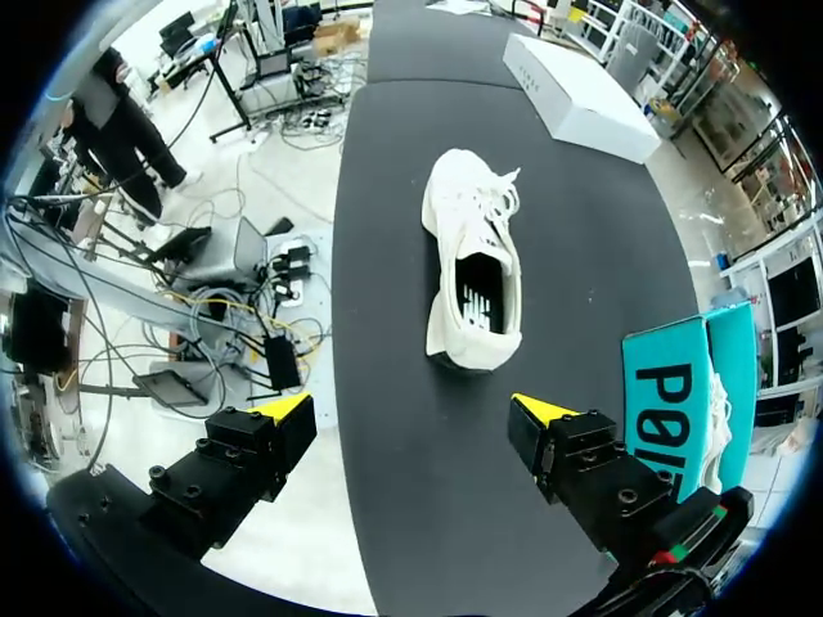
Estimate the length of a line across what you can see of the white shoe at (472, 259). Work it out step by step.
Real size ≈ 7.4 cm
Endpoints: (439, 260), (518, 258)
Size in pixels = sqrt((518 - 439)^2 + (260 - 258)^2) = 79 px
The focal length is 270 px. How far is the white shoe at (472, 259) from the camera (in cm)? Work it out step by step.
Distance from the camera = focal length * real size / size in pixels = 270 * 7.4 / 79 = 25.3 cm
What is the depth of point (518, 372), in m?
0.308
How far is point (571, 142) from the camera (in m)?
0.412
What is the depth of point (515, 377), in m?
0.307
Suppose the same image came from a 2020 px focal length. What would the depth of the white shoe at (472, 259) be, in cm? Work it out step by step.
Distance from the camera = focal length * real size / size in pixels = 2020 * 7.4 / 79 = 189.2 cm
